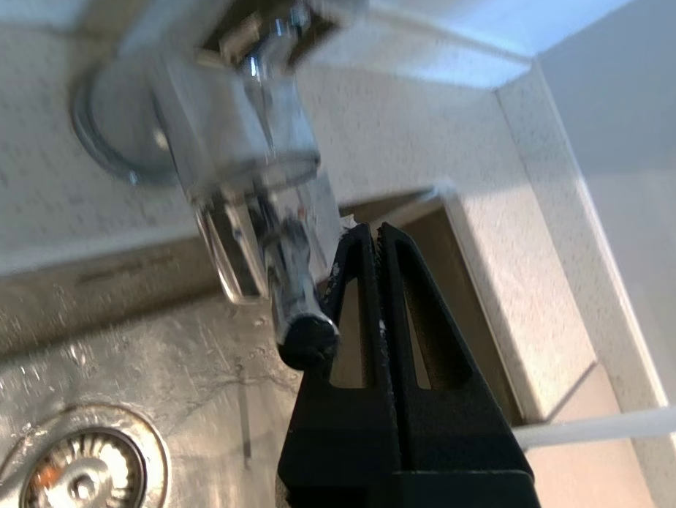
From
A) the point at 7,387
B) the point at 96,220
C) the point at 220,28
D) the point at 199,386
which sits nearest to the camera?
the point at 220,28

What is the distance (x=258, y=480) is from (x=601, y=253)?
1.448ft

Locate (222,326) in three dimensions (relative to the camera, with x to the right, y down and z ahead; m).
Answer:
(-0.119, 0.074, 0.488)

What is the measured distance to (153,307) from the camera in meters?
0.429

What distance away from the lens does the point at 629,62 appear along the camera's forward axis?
1.609 feet

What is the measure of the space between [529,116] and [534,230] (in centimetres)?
13.5

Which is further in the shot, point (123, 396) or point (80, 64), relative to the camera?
point (123, 396)

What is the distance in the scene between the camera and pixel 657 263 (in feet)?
1.674

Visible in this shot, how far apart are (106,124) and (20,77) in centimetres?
4.3

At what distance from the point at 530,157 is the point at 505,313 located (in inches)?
9.00

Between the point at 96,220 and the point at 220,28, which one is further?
the point at 96,220

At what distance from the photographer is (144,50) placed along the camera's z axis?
20.2 centimetres

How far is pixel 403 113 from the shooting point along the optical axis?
442 millimetres

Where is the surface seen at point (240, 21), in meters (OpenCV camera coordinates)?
(-0.035, -0.084, 0.172)

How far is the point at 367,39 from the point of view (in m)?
0.379

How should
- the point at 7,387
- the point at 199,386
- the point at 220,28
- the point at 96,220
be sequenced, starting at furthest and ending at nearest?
the point at 199,386 → the point at 7,387 → the point at 96,220 → the point at 220,28

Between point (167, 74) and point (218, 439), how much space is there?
1.175ft

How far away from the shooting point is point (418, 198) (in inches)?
17.49

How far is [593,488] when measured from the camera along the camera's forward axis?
0.418 meters

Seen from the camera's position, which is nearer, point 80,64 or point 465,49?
point 80,64

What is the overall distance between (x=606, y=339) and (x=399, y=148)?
0.333 m

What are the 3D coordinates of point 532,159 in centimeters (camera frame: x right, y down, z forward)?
(22.8, -11.1, 56.1)

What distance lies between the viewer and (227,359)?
48.1 centimetres
